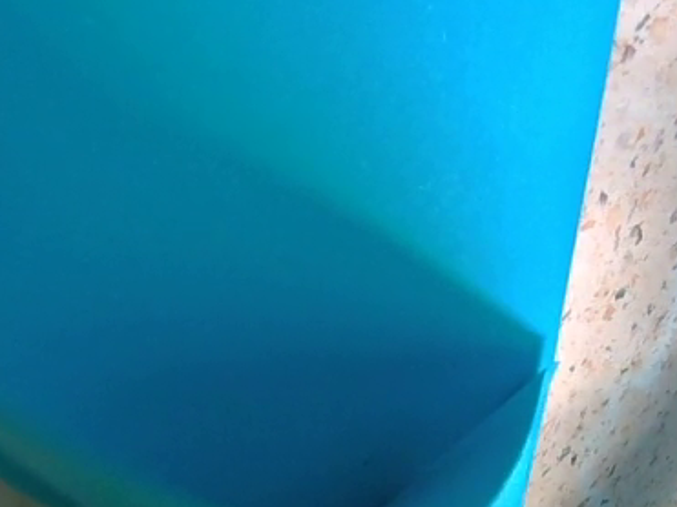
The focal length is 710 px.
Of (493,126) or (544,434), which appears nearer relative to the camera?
(493,126)

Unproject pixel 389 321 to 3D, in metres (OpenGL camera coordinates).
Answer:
(0.005, -0.007, -0.074)

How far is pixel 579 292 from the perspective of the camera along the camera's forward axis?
101mm

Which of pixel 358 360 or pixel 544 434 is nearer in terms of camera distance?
pixel 358 360

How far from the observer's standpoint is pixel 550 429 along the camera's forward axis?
0.114m

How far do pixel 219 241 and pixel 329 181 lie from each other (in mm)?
11

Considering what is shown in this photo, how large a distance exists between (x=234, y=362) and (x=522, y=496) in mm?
74

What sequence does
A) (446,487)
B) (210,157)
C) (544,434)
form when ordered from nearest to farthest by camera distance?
(210,157), (446,487), (544,434)

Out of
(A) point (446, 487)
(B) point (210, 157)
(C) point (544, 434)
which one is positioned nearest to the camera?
(B) point (210, 157)

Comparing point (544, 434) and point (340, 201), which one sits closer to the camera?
point (340, 201)

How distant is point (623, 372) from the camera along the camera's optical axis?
0.125 metres

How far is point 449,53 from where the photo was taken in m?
0.066

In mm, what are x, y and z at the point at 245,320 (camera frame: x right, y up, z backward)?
(-8, -6, -62)

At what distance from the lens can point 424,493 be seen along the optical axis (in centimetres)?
8.7

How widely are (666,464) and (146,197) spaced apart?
0.163m

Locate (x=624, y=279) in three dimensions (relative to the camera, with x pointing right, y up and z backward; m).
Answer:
(0.046, -0.004, -0.110)

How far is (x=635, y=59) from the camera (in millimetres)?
86

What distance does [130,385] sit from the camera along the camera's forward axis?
2.26 inches

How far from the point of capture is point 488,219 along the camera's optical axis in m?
0.078

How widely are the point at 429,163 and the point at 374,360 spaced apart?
0.021 meters

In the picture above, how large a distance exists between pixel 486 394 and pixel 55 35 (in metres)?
0.067

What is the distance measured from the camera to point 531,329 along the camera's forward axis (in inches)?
3.67
